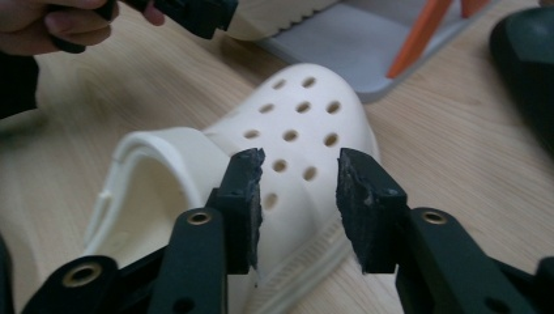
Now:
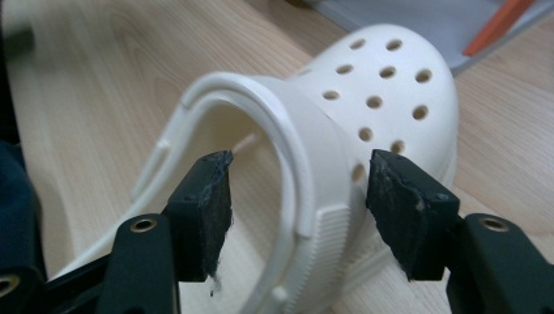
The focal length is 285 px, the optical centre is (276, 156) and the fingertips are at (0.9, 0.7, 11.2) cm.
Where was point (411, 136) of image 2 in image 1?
[322, 162]
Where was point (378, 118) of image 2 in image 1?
[293, 149]
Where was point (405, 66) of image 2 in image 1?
[318, 100]
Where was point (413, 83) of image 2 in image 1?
[325, 114]
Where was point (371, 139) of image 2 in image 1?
[285, 169]
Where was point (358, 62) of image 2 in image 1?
[279, 100]
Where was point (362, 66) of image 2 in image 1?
[282, 104]
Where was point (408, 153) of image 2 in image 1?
[320, 178]
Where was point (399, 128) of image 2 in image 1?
[311, 156]
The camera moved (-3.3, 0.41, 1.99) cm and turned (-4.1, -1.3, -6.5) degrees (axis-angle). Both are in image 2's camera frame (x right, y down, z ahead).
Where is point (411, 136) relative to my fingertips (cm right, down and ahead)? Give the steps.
In image 1: (322, 162)
Lens distortion: small
Corrected for the turn = (322, 162) rotated by (4.1, 1.3, 6.5) degrees = (329, 147)
Shift in x = 329 - 411 = -82 px
Pixels from centre = 329 - 276 = 53 px
Depth = (focal length * move right - pixels from centre * move ahead) / shift = (285 * (-3.3) - 53 * 1.99) / (-82) = (-940.5 - 105.47) / (-82) = -1045.97 / (-82) = 12.8 cm
Right of the camera = (x - centre x) * depth / focal length = (411 - 276) * 12.8 / 285 = 6.1 cm
Down from the camera = (y - centre y) * depth / focal length = (136 - 156) * 12.8 / 285 = -0.9 cm
From the fingertips = (right, down, depth) - fingertips = (6.1, -0.9, 12.8) - (0.9, 0.7, 11.2) = (5.2, -1.6, 1.6) cm
Would the fingertips close on that exact spot? no
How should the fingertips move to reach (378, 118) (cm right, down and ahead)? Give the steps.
In image 1: (293, 149)
Lens distortion: small
Corrected for the turn = (293, 149) rotated by (4.1, 1.3, 6.5) degrees = (301, 131)
Shift in x = 301 - 378 = -77 px
Pixels from centre = 301 - 276 = 25 px
Depth = (focal length * move right - pixels from centre * move ahead) / shift = (285 * (-3.3) - 25 * 1.99) / (-77) = (-940.5 - 49.75) / (-77) = -990.25 / (-77) = 12.9 cm
Right of the camera = (x - centre x) * depth / focal length = (378 - 276) * 12.9 / 285 = 4.6 cm
Down from the camera = (y - centre y) * depth / focal length = (118 - 156) * 12.9 / 285 = -1.7 cm
From the fingertips = (right, down, depth) - fingertips = (4.6, -1.7, 12.9) - (0.9, 0.7, 11.2) = (3.7, -2.4, 1.7) cm
Would the fingertips close on that exact spot? no
